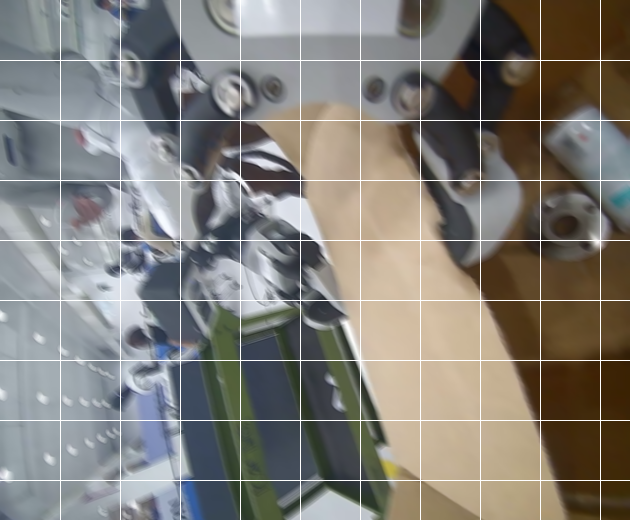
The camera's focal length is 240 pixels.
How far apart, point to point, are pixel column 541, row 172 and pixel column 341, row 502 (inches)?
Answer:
91.1 in
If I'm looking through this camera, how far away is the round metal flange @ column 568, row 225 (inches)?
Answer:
7.0 in
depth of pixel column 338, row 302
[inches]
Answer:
7.9 in
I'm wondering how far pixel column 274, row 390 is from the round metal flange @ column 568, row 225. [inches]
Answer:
43.2 in
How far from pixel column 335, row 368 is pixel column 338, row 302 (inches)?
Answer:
25.4 in
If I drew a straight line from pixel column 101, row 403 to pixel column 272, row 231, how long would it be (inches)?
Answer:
279.1 in
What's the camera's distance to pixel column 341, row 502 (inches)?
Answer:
63.8 in
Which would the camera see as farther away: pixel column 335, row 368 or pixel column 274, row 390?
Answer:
pixel column 274, row 390
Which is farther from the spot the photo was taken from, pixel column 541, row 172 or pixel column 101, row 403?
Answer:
pixel column 101, row 403
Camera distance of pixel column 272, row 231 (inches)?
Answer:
9.2 in
